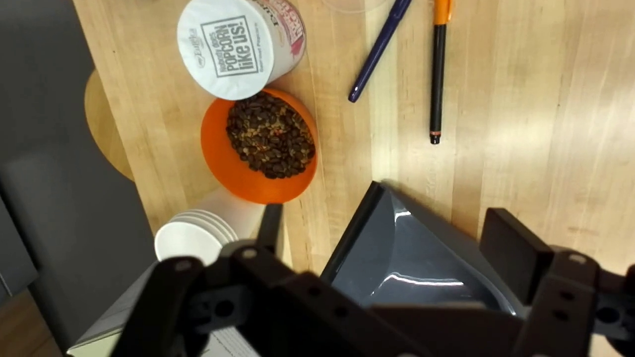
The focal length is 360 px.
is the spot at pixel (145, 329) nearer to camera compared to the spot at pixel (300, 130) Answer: yep
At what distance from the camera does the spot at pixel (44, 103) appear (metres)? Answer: 1.456
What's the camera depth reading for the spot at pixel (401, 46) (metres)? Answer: 0.318
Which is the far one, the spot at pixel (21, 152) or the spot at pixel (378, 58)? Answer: spot at pixel (21, 152)
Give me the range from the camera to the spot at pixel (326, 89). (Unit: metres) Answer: 0.354
